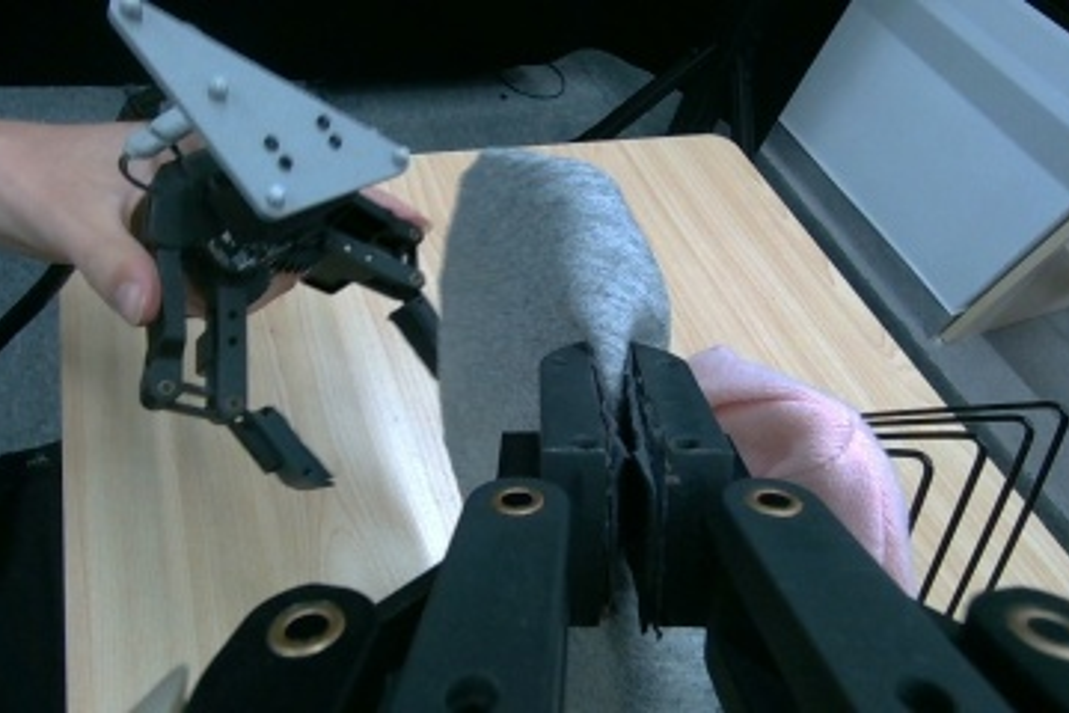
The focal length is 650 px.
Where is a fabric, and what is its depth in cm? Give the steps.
Pixel: (806, 441)
Endpoints: (692, 357), (907, 521)
Size in the image = √((907 - 692)² + (521 - 357)²) = 270 px
Real size ≈ 9.6 cm
Depth = focal length · real size / size in the image = 650 · 9.6 / 270 = 23.1 cm
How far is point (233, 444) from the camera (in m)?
0.37
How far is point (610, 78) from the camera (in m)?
1.85
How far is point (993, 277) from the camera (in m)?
1.35
